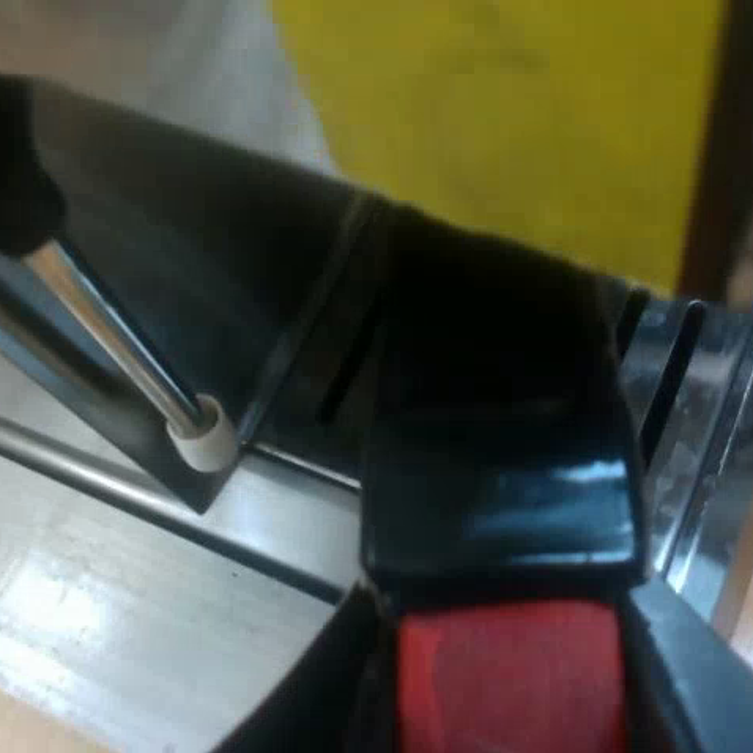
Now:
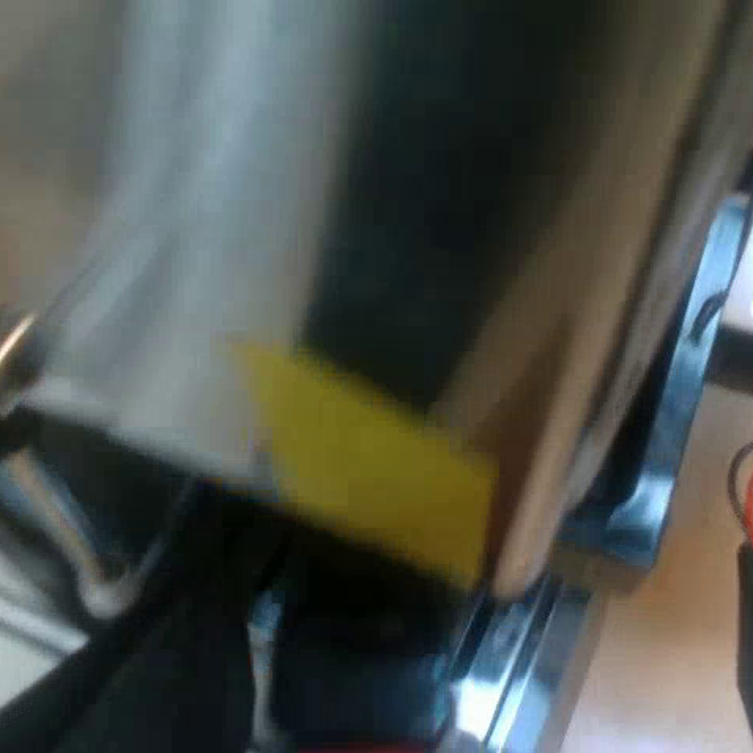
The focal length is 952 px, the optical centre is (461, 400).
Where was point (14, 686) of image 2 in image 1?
[113, 591]
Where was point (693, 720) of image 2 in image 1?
out of view
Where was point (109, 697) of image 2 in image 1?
on the gripper
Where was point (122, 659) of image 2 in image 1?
on the gripper
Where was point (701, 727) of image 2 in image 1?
out of view
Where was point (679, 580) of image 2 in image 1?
out of view
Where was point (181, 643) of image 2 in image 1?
on the gripper
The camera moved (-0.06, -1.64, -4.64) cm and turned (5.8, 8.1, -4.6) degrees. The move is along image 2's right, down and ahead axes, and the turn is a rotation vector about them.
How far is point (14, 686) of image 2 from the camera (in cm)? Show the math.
In image 1: (113, 591)
Lens distortion: small
With the camera's turn undone = (113, 591) rotated by (-5.8, -8.1, 4.6) degrees = (-81, 673)
Shift in x = -81 - 14 = -95 px
Pixels from centre = -81 - 461 = -542 px
Depth = (focal length · move right - pixels from centre · move ahead) / shift = (952 · (-0.06) - (-542) · (-4.64)) / (-95) = (-57.12 - 2514.88) / (-95) = -2572 / (-95) = 27.1 cm
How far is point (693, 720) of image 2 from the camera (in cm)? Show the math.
In image 1: out of view, so can't triangulate
Depth ≈ 32.6 cm
